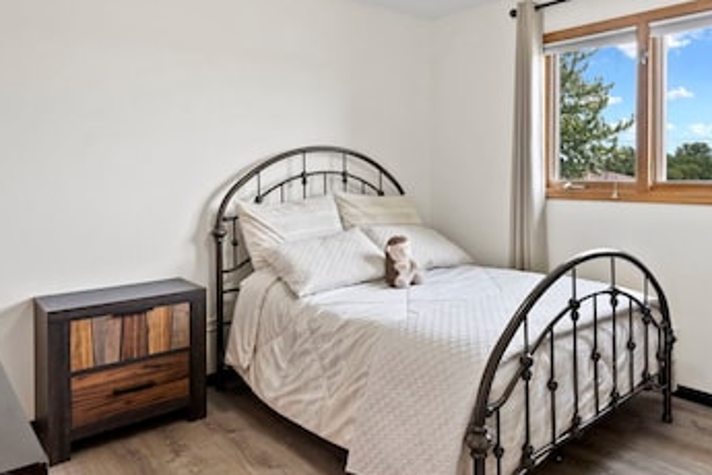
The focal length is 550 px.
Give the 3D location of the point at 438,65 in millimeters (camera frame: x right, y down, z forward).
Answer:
(674, -1391, 4257)

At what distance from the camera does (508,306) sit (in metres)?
2.44

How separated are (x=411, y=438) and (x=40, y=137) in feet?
7.41

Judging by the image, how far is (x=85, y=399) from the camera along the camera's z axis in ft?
9.21

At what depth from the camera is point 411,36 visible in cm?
419

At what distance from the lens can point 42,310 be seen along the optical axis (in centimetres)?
277

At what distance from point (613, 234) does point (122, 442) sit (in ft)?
9.16

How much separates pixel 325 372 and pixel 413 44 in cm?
275

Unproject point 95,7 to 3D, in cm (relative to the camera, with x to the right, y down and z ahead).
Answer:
(-130, -119, 297)

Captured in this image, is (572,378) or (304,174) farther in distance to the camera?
(304,174)

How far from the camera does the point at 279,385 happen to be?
2822 mm

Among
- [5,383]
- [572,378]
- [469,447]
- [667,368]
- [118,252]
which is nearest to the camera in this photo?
[5,383]

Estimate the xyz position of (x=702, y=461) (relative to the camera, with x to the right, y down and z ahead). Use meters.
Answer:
(1.52, 0.98, 2.32)

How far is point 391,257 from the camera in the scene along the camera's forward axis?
10.0 ft

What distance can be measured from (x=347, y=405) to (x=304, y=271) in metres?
0.83

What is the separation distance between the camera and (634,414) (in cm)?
281

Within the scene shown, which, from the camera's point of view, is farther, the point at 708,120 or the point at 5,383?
the point at 708,120

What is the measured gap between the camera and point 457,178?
4158 mm

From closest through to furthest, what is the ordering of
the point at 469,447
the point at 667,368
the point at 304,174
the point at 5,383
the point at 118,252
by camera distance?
the point at 5,383 < the point at 469,447 < the point at 667,368 < the point at 118,252 < the point at 304,174

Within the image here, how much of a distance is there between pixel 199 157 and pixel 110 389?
1.27 meters

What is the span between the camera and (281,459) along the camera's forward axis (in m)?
2.66

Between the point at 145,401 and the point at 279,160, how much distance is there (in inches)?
59.8
